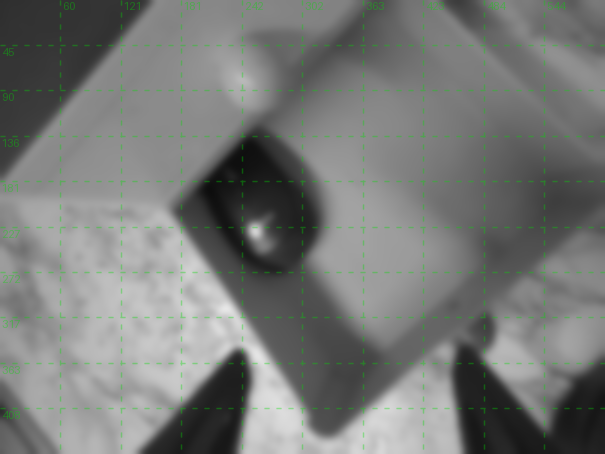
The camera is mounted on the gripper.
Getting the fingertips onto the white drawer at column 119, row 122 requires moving 8.2 centimeters to the left, 6.5 centimeters up and 4.3 centimeters forward.
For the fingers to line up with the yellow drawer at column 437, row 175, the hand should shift 6.4 centimeters to the right.
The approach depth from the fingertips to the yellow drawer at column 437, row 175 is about 13.4 centimeters.
